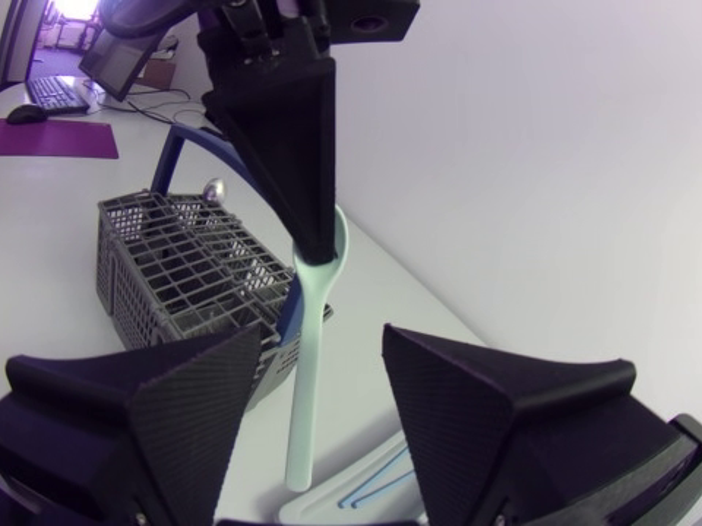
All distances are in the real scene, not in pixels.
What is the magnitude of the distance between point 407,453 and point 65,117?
105.5 cm

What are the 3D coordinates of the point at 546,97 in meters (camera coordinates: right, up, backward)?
(0.411, 0.332, -0.538)

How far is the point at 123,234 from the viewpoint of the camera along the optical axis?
24.7cm

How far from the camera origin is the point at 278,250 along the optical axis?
0.584 metres

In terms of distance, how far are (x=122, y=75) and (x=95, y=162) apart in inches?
15.85

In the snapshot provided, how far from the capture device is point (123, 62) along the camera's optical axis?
0.683 meters

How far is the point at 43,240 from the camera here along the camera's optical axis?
30.0 cm

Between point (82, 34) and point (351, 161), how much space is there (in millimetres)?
5671

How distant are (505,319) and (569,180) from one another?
0.316 m

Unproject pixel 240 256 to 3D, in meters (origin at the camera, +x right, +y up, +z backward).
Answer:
(-0.104, 0.006, -0.302)

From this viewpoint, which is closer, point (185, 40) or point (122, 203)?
point (122, 203)

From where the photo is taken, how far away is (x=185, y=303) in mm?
231

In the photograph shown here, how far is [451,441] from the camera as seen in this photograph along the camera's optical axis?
0.225 ft

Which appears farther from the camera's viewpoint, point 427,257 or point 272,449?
point 427,257

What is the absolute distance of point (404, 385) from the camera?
104 mm

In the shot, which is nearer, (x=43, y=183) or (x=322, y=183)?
(x=322, y=183)

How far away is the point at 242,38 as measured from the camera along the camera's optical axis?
94 millimetres
